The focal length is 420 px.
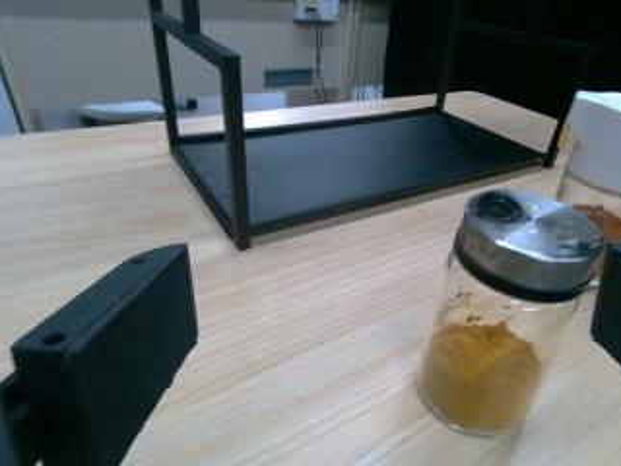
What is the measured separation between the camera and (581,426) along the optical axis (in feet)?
0.733

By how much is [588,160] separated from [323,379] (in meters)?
0.244

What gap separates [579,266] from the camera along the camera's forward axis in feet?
0.531

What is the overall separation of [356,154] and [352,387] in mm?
336

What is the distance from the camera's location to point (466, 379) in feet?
0.669

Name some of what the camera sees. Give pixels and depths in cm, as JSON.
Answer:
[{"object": "metal lid", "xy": [528, 241], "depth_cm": 16.8}]

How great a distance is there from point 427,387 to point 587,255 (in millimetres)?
111

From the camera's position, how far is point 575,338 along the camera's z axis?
0.281 m

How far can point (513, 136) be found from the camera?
0.657 metres

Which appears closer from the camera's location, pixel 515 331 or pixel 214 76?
pixel 515 331

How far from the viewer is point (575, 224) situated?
18.0 centimetres

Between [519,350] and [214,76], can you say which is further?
[214,76]

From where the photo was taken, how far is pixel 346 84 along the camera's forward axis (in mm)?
1931

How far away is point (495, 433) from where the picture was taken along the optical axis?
21.7cm

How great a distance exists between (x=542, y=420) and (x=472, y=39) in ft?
4.117

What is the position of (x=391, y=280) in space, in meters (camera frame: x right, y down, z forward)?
(0.064, 0.038, 0.330)

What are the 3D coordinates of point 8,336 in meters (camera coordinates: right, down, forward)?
(-0.180, 0.062, 0.268)

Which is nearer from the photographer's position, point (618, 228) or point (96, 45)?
point (618, 228)
